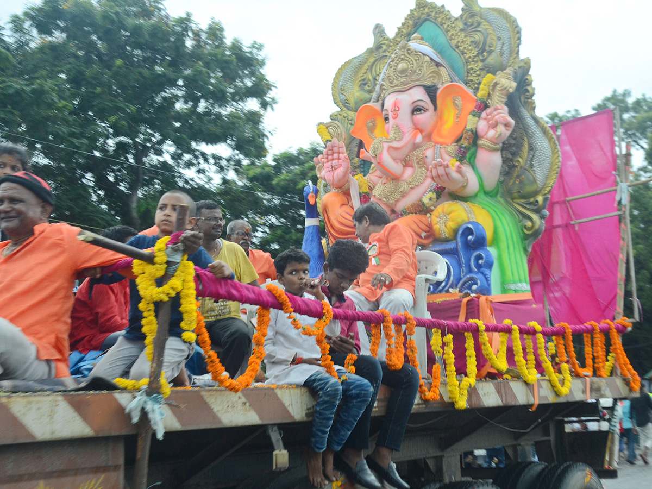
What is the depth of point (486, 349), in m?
4.285
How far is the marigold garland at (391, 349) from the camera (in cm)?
344.1
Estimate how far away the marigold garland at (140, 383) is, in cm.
240.0
